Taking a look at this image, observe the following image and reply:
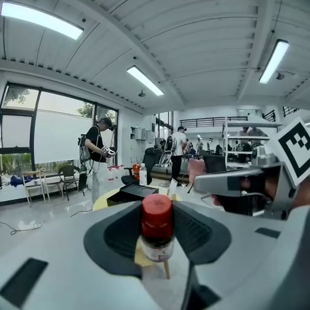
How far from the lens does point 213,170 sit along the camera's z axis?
1.74m

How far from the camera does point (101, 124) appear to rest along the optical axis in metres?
1.49

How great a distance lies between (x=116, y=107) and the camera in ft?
11.19

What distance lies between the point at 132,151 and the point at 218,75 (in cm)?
342.9

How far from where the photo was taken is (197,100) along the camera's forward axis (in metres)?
3.31

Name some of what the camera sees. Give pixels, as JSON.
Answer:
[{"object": "small bottle", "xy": [158, 230]}]

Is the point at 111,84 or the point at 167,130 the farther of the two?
the point at 167,130

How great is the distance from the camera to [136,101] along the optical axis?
11.861 ft

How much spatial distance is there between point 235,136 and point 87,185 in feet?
13.77

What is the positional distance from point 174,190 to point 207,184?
0.54 m

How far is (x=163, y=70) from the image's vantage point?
1903 mm

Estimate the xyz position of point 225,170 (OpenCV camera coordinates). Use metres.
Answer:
(1.189, 0.264, 1.475)

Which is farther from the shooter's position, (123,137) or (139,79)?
(123,137)

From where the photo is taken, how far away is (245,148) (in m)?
2.35

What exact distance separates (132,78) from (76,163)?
9.255 feet

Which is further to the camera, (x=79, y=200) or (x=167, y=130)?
(x=167, y=130)

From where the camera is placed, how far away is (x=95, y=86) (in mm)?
2359

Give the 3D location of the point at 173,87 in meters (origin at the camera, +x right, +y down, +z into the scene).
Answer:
(0.511, -1.894, 2.444)
